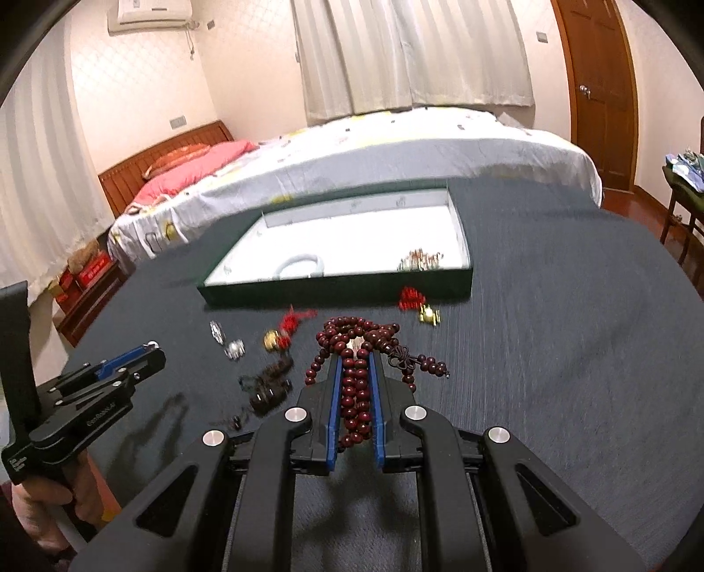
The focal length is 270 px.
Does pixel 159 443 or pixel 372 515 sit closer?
pixel 372 515

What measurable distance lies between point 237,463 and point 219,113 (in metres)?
2.691

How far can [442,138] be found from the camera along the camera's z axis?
0.505 m

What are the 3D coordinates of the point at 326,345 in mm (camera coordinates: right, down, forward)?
(-15, 25, 134)

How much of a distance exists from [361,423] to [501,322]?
16.4 cm

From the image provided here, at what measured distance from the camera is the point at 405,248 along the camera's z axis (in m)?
0.319

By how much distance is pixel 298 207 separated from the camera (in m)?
0.438

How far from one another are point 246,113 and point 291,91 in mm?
467

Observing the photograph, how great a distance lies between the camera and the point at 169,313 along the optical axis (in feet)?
1.128

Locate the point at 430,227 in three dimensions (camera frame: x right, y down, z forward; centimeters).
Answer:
(10.0, -9.2, 34.6)

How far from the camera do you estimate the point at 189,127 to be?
1564 mm

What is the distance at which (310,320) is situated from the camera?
265 millimetres

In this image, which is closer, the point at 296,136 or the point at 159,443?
the point at 159,443

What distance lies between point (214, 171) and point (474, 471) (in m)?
1.624

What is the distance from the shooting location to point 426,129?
2.132 ft

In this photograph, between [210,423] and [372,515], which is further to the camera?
[210,423]

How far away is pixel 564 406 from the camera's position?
0.445ft

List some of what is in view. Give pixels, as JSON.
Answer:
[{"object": "dark red bead necklace", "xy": [357, 348]}]
